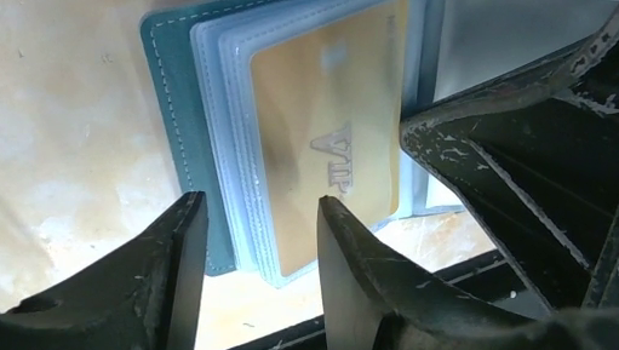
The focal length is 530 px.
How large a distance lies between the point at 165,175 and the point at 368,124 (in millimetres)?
68

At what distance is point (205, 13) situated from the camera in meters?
0.139

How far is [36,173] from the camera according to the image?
15.6cm

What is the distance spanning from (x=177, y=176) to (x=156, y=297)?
9.2 centimetres

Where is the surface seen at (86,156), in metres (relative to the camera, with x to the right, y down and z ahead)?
(-0.070, -0.006, 0.158)

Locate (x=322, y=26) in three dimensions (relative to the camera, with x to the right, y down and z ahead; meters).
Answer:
(0.003, -0.041, 0.141)

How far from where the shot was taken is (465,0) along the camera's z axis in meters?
0.155

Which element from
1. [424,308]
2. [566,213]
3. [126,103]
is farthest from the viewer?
[126,103]

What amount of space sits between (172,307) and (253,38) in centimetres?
7.2

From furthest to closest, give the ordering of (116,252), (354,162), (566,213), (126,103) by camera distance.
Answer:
(354,162) → (126,103) → (566,213) → (116,252)

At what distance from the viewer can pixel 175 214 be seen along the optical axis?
0.399ft

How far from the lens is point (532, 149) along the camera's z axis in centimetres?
13.2

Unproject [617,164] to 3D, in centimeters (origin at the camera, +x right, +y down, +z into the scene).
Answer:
(6.2, -0.2, 11.2)

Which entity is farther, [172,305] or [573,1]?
[573,1]

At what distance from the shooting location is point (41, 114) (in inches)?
5.70

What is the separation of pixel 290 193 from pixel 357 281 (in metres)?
0.083

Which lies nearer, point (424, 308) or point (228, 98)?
point (424, 308)

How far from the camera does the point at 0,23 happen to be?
0.127 metres

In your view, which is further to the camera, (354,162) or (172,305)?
(354,162)

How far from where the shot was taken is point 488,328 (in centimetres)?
4.2

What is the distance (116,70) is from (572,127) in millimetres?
116

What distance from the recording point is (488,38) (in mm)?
160

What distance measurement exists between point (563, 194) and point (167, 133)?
0.358 ft
